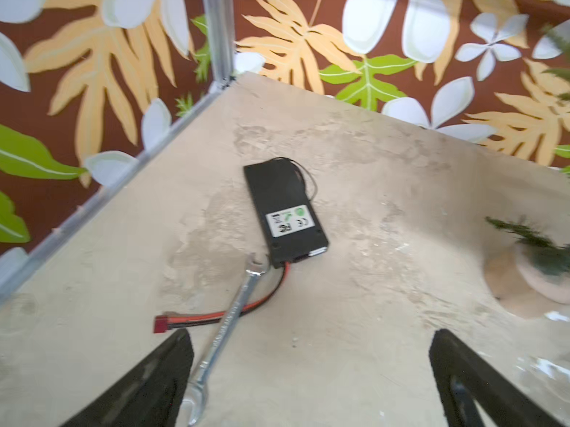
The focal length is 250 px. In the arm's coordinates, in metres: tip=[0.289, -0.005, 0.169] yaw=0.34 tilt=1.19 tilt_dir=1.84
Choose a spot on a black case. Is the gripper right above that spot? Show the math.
Black case: pixel (274, 177)
Going straight down, the gripper lands at: (280, 393)
Offset right in the image ≈ -0.029 m
Offset up in the image ≈ 0.217 m
Image right, in the arm's axes = (cos(yaw), sin(yaw)) = (cos(0.34), sin(0.34)) = (0.943, 0.333)
Image up, in the arm's axes = (-sin(yaw), cos(yaw)) = (-0.333, 0.943)
Move = offset right · image right + offset up · image up = -0.029 · (0.943, 0.333) + 0.217 · (-0.333, 0.943) = (-0.100, 0.195) m
Goal = tip + move = (0.289, -0.005) + (-0.100, 0.195) = (0.189, 0.190) m
Length of the move = √((-0.100)² + 0.195²) = 0.219 m
Lined up (within 0.02 m)? 0.219 ≥ 0.02, so no
